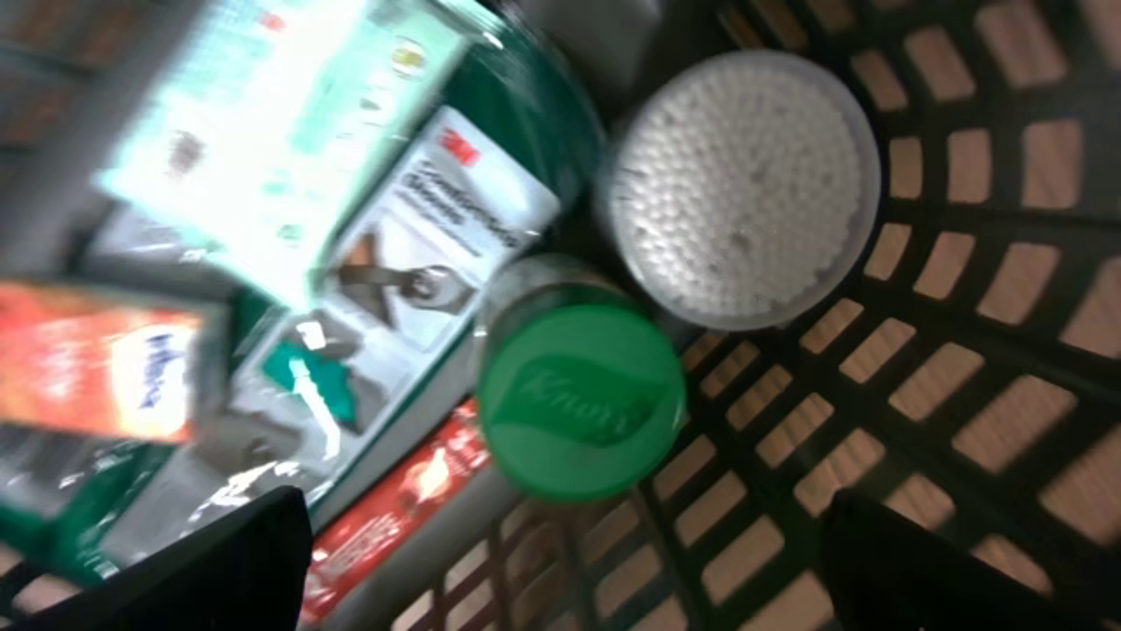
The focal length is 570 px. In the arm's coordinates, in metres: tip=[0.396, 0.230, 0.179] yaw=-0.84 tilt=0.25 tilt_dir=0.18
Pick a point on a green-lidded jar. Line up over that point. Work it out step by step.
Green-lidded jar: pixel (580, 402)
Where the gripper would land: (528, 372)
Error right in the picture ~ 0.015 m
Error up in the picture ~ -0.010 m
Picture right, in the arm's axes = (cos(yaw), sin(yaw)) = (cos(-0.84), sin(-0.84)) = (0.667, -0.745)
Picture up, in the arm's axes = (-sin(yaw), cos(yaw)) = (0.745, 0.667)
Move = error right * picture right + error up * picture up = 0.015 * (0.667, -0.745) + (-0.010) * (0.745, 0.667) = (0.003, -0.018) m
Goal = tip + move = (0.396, 0.230) + (0.003, -0.018) = (0.399, 0.212) m
Distance to move = sqrt(0.003**2 + (-0.018)**2) = 0.018 m
Lined up to begin with (within 0.02 m)? 0.018 < 0.02, so yes
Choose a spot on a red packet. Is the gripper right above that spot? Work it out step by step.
Red packet: pixel (394, 509)
Where the gripper would land: (528, 372)
Error right in the picture ~ -0.055 m
Error up in the picture ~ -0.092 m
Picture right, in the arm's axes = (cos(yaw), sin(yaw)) = (cos(-0.84), sin(-0.84)) = (0.667, -0.745)
Picture up, in the arm's axes = (-sin(yaw), cos(yaw)) = (0.745, 0.667)
Move = error right * picture right + error up * picture up = -0.055 * (0.667, -0.745) + (-0.092) * (0.745, 0.667) = (-0.105, -0.020) m
Goal = tip + move = (0.396, 0.230) + (-0.105, -0.020) = (0.291, 0.210) m
Distance to move = sqrt((-0.105)**2 + (-0.020)**2) = 0.107 m
Lined up (within 0.02 m)? 0.107 >= 0.02, so no
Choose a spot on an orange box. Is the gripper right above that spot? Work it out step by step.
Orange box: pixel (105, 358)
Where the gripper would land: (528, 372)
Error right in the picture ~ -0.143 m
Error up in the picture ~ -0.007 m (as if seen from straight overhead; perspective puts the point's pixel above the landing spot)
Picture right, in the arm's axes = (cos(yaw), sin(yaw)) = (cos(-0.84), sin(-0.84)) = (0.667, -0.745)
Picture up, in the arm's axes = (-sin(yaw), cos(yaw)) = (0.745, 0.667)
Move = error right * picture right + error up * picture up = -0.143 * (0.667, -0.745) + (-0.007) * (0.745, 0.667) = (-0.101, 0.102) m
Goal = tip + move = (0.396, 0.230) + (-0.101, 0.102) = (0.295, 0.332) m
Distance to move = sqrt((-0.101)**2 + 0.102**2) = 0.144 m
Lined up (within 0.02 m)? 0.144 >= 0.02, so no
